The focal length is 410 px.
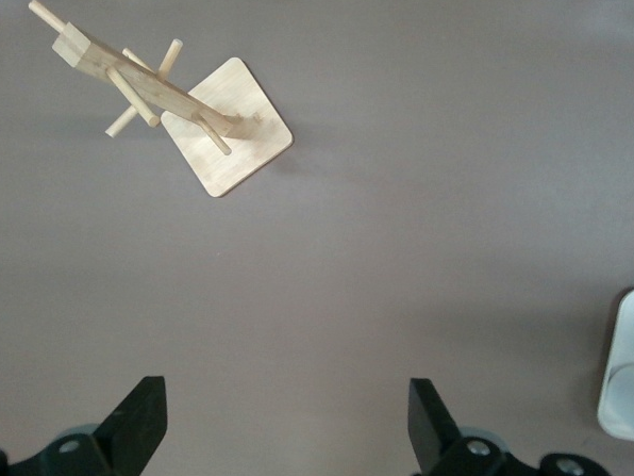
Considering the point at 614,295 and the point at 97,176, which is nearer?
the point at 614,295

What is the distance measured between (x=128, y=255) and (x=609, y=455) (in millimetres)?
809

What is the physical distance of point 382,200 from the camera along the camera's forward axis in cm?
62.6

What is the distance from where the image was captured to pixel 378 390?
0.645m

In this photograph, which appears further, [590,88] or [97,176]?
[97,176]

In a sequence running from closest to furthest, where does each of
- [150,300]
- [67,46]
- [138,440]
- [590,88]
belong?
[138,440]
[67,46]
[590,88]
[150,300]

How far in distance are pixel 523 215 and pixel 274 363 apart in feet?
1.453

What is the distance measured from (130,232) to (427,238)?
485 mm

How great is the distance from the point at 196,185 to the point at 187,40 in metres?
0.229

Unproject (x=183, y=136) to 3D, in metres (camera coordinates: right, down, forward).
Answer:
(-0.213, -0.161, 0.658)

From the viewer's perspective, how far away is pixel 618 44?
0.561 meters

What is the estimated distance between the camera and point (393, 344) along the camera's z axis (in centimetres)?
63.7

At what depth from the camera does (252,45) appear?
0.638 meters

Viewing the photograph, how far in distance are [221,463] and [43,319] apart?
0.407 metres

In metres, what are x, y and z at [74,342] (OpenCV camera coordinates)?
(-0.429, 0.185, 0.718)

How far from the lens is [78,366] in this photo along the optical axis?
720 millimetres

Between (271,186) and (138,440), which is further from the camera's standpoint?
(271,186)

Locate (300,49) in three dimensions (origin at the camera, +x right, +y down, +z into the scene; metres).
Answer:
(-0.025, -0.286, 0.628)

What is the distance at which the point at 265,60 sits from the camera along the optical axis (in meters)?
0.637

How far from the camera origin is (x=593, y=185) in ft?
1.906

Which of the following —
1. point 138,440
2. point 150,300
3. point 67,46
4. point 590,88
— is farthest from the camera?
point 150,300

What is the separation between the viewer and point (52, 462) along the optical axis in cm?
9.7

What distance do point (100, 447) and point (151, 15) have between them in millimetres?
720
